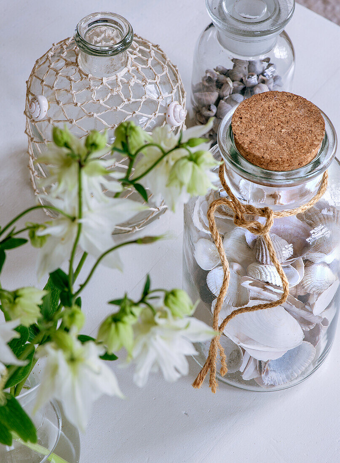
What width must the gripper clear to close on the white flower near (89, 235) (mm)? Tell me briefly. Best guess: 54 millimetres.
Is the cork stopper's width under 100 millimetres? Yes
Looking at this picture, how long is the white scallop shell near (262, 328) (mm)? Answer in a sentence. It's 65 millimetres long.
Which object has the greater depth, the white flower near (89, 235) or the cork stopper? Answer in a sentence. The cork stopper is the more distant one.
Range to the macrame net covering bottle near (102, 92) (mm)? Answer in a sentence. Its depth is about 596 millimetres.
